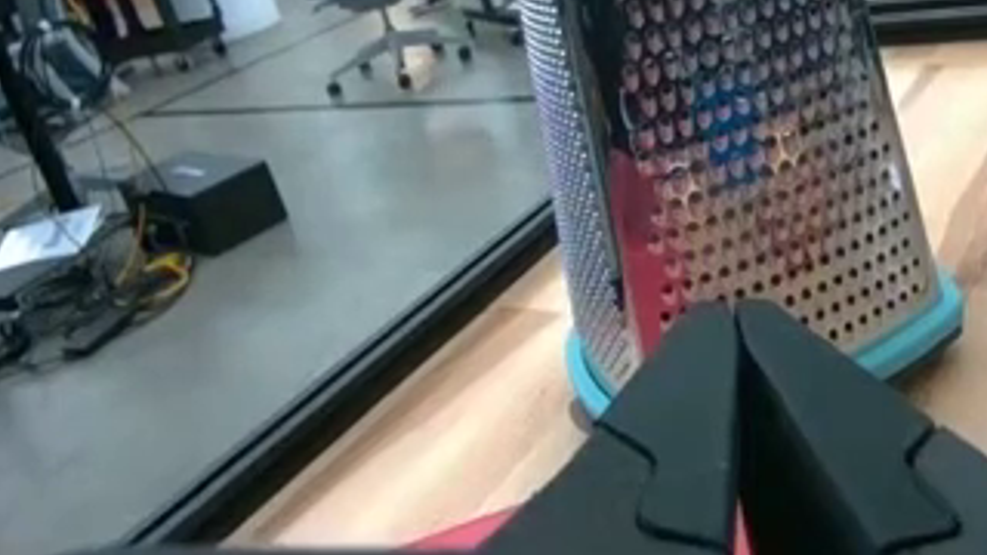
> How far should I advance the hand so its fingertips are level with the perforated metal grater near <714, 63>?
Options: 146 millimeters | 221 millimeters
221 millimeters
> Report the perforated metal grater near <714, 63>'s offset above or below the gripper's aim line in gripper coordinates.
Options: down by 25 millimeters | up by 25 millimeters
down by 25 millimeters
